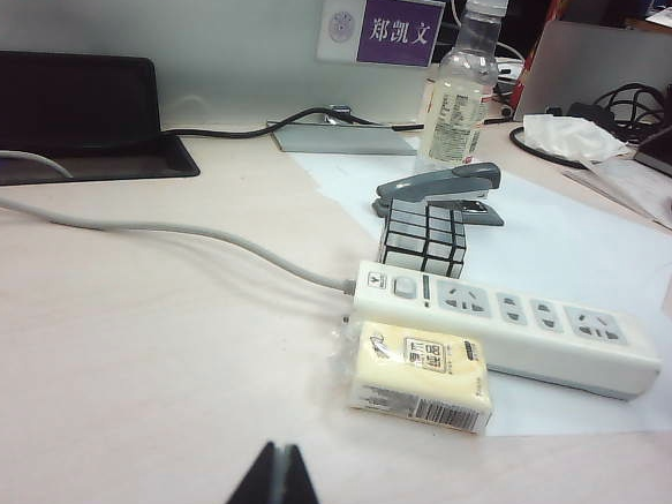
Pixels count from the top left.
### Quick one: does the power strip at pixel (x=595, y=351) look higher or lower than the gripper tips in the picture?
Higher

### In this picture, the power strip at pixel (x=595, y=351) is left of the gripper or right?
Right

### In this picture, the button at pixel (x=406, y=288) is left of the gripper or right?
Right

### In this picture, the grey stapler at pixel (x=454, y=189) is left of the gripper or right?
Right

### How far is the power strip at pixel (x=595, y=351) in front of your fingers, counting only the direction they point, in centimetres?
About 18.9 cm

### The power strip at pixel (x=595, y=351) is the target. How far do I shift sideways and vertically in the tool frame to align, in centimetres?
Right: 17.0 cm, down: 13.6 cm

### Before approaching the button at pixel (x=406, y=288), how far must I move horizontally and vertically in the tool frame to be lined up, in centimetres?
Right: 5.6 cm, down: 11.6 cm

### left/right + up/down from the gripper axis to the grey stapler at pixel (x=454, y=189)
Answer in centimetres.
Right: 12.5 cm, down: 12.3 cm

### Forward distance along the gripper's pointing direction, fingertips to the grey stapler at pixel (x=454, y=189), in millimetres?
About 410 mm

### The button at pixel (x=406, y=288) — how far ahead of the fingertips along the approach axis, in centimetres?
About 22.7 cm

